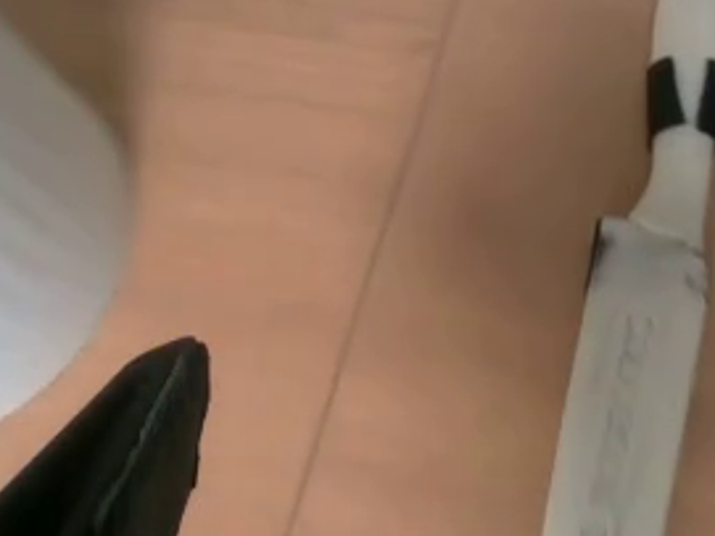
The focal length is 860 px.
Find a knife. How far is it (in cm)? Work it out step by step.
Position in the image: (637, 384)
Edges: (584, 308), (704, 331)
Apparent span = sqrt((704 - 584)^2 + (331 - 308)^2) = 122 px
Real span ≈ 4.4 cm
Distance = focal length * real span / apparent span = 860 * 4.4 / 122 = 31.0 cm
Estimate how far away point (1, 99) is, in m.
0.276
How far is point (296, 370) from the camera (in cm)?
33.4
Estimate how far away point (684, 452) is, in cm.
31.0
